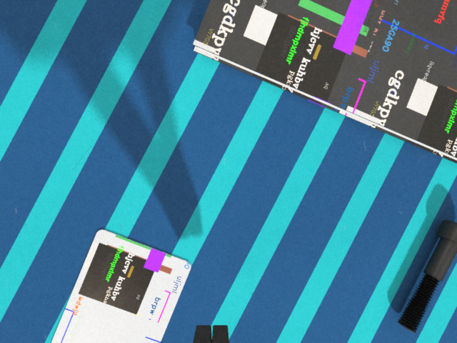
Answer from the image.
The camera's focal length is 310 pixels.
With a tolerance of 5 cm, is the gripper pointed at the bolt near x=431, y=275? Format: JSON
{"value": false}
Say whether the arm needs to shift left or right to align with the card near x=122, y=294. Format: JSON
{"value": "left"}
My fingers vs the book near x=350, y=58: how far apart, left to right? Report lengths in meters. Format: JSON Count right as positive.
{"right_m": 0.072}
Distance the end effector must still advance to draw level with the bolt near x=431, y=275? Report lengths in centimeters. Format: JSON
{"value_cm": 3.5}
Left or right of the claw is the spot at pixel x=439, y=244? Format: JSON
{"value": "right"}
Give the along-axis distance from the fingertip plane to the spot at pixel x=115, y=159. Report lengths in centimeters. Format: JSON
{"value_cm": 5.3}
